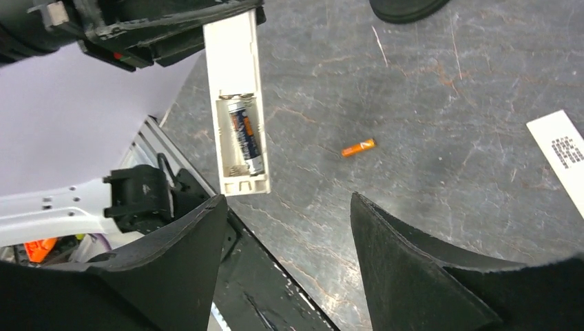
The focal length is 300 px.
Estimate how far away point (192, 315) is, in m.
0.098
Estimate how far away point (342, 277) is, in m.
0.346
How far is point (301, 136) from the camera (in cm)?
42.7
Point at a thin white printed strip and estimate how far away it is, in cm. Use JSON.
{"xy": [552, 129], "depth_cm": 26.8}
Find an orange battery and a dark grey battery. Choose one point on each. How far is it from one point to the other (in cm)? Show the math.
Orange battery: at (366, 145), depth ~ 36.0 cm
Dark grey battery: at (237, 112), depth ~ 17.0 cm
Offset across the image ~ 12.1 cm
Depth offset = 36.0 - 17.0 = 19.0 cm
Straight-line distance = sqrt(offset across the image**2 + depth offset**2) = sqrt(12.1**2 + 19.0**2) = 22.5 cm
